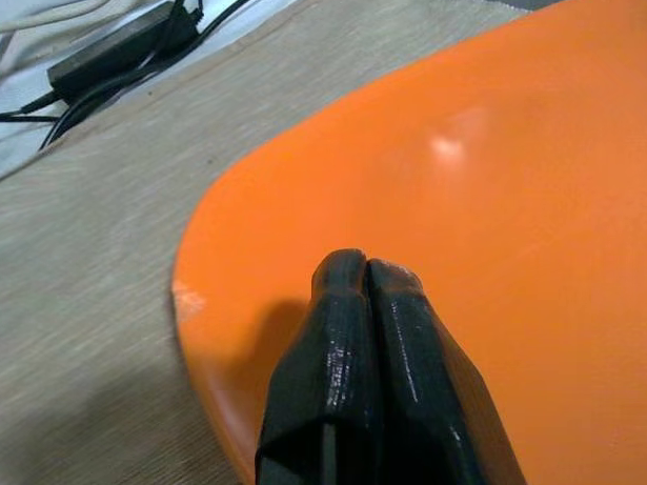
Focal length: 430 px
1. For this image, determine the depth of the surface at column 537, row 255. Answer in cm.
12.1cm
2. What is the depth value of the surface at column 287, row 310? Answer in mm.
136mm
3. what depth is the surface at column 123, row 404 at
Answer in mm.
151mm
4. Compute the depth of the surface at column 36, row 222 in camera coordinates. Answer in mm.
262mm
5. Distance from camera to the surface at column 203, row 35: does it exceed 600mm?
no
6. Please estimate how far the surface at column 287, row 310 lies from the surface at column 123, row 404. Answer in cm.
7.1cm
